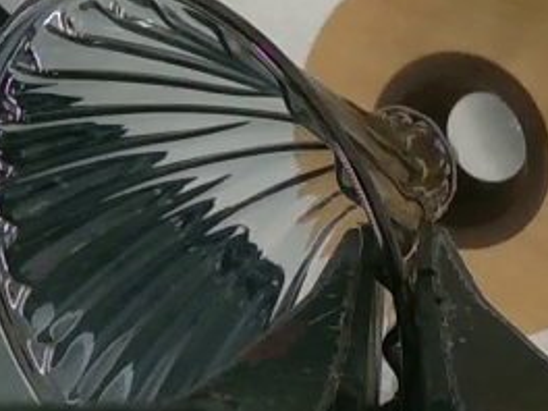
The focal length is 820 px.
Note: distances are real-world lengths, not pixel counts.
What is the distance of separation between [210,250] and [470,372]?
4.84 inches

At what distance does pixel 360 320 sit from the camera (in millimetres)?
101

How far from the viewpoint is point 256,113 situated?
0.618 ft

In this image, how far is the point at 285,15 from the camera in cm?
39.8

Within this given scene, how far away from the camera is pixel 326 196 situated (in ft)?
0.653

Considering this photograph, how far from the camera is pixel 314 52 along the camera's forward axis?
26.4 centimetres

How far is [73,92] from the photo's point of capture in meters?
0.172

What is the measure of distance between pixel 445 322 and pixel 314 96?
0.053 m

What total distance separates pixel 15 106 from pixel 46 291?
0.141ft

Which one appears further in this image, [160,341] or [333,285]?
[160,341]

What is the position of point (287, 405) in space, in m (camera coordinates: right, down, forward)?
(0.001, 0.018, 0.075)

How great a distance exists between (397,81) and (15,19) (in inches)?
4.97

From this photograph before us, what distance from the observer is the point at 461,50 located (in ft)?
0.758

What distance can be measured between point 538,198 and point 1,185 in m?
0.140

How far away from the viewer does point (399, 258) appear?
0.125 m

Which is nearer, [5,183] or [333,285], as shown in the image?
[333,285]

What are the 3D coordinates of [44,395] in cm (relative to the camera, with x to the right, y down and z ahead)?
(-4.7, 4.0, 18.7)

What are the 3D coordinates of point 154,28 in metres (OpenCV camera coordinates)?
(-0.022, -0.033, 0.154)

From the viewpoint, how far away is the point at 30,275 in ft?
0.623

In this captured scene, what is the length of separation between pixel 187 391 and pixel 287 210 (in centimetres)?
4.6
